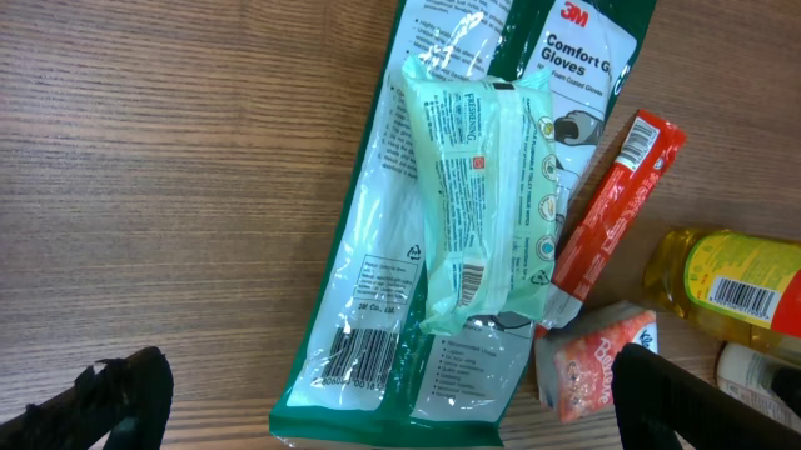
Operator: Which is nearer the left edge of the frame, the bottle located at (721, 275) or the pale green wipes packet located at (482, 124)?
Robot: the pale green wipes packet
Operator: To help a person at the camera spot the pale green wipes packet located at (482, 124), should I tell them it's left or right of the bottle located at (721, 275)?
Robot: left
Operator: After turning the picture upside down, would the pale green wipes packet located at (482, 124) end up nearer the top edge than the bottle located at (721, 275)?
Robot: no
